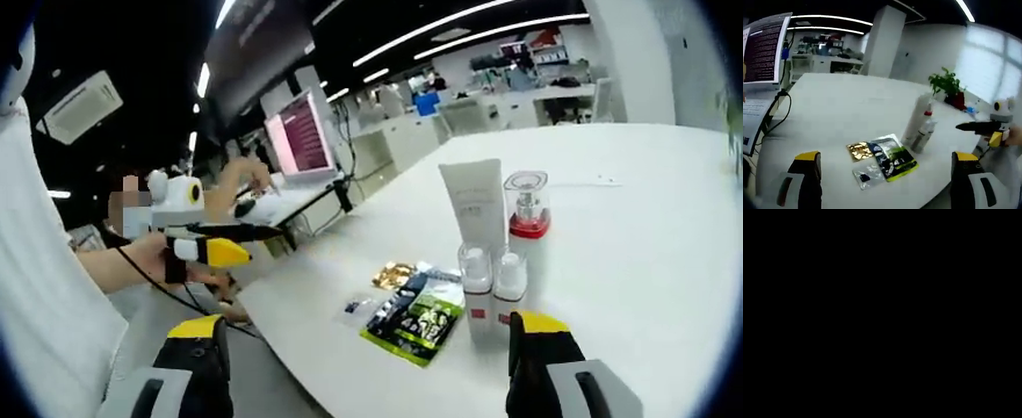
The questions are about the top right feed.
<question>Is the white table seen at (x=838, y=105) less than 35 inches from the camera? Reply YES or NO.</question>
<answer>YES</answer>
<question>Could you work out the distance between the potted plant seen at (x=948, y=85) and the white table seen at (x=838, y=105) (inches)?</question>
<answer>It's about 38.9 inches.</answer>
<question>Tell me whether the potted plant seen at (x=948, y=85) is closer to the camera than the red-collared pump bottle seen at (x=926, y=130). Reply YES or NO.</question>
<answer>NO</answer>
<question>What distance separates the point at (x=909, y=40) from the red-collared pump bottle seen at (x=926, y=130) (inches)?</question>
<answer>Somewhere around 149.5 inches.</answer>
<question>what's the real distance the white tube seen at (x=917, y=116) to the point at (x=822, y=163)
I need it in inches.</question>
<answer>Best guess: 12.0 inches.</answer>
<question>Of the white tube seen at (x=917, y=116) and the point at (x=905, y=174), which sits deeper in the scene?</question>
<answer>The white tube seen at (x=917, y=116) is further away.</answer>
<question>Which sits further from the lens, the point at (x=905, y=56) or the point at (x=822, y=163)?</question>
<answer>I think the point at (x=905, y=56).</answer>
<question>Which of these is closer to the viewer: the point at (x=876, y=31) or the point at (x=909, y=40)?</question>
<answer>The point at (x=876, y=31) sits closer.</answer>
